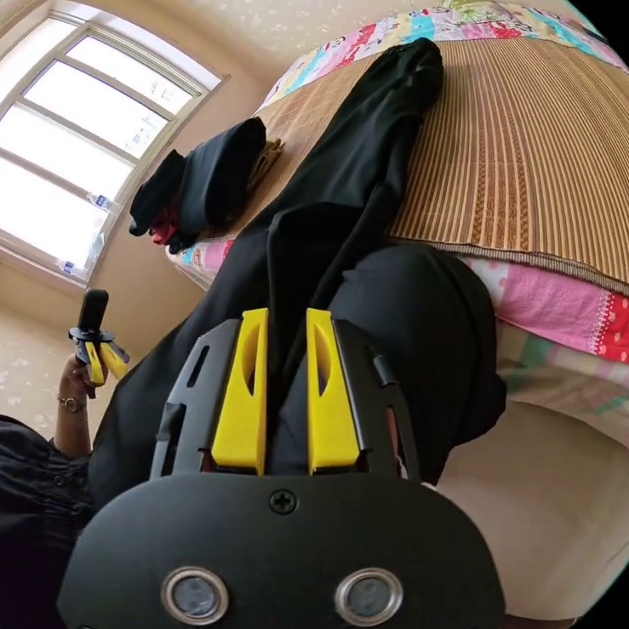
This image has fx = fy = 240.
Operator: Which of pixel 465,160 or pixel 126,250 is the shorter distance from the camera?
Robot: Going with pixel 465,160.
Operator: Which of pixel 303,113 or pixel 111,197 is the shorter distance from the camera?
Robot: Going with pixel 303,113.
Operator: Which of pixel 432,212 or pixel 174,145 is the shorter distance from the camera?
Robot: Going with pixel 432,212.
